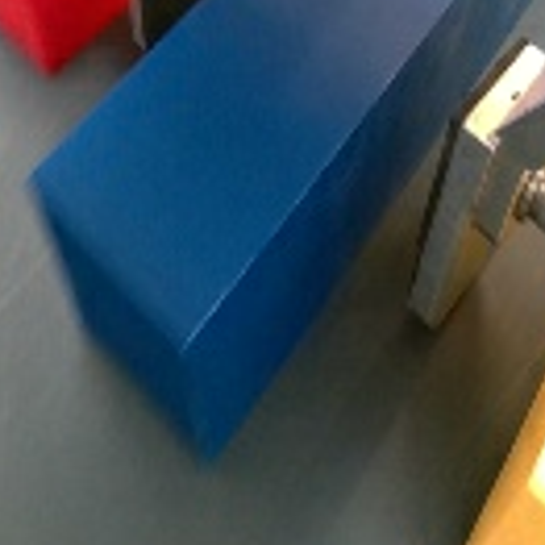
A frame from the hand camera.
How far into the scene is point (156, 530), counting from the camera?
around 11.8 centimeters

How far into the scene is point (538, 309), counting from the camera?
around 13.7 centimeters

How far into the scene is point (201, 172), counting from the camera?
around 10.5 centimeters

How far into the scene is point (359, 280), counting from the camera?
around 14.0 centimeters

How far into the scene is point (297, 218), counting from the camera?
around 10.5 centimeters

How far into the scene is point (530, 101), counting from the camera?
around 10.9 centimeters

